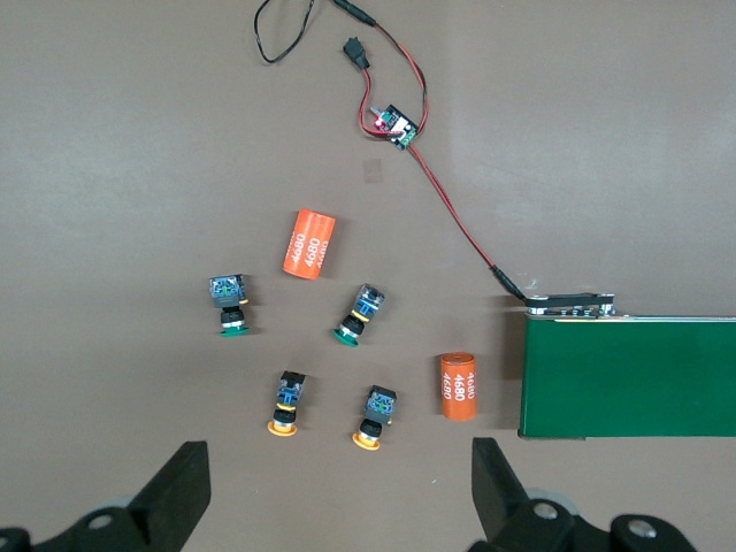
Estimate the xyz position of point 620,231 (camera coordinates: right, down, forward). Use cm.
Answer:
(33.2, -6.6, 59.2)

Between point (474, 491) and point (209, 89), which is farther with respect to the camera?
point (209, 89)

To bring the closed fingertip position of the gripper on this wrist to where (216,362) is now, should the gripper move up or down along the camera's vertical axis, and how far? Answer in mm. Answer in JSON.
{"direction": "down", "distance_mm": 49}

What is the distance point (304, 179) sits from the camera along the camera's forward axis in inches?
22.67

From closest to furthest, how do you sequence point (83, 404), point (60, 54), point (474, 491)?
point (474, 491), point (60, 54), point (83, 404)

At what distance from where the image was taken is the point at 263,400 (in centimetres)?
61.3

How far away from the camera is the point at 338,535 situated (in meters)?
0.641

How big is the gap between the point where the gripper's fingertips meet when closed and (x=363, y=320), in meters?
0.402

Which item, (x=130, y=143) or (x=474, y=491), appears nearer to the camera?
(x=474, y=491)

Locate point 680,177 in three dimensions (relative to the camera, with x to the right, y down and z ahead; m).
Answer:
(0.408, -0.137, 0.584)

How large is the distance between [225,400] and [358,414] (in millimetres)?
183

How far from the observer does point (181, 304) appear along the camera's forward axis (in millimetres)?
593

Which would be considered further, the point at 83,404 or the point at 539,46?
the point at 83,404

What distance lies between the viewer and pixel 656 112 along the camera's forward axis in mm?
572

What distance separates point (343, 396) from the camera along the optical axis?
2.020ft

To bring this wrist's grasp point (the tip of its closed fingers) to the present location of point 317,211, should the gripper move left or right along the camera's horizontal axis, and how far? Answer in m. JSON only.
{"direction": "left", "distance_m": 0.060}

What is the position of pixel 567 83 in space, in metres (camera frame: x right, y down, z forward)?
(0.250, -0.253, 0.565)

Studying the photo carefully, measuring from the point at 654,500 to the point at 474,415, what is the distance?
0.317 meters

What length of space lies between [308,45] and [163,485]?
0.557 m

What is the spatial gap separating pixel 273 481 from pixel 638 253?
1.951 ft

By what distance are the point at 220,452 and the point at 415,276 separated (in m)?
0.367

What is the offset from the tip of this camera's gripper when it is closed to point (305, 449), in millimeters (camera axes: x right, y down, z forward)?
(-83, 174, 460)

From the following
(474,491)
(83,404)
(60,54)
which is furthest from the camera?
(83,404)

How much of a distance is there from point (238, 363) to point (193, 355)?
61 mm

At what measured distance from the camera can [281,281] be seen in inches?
23.36

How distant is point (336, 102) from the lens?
563 millimetres

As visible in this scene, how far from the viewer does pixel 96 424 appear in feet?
2.003
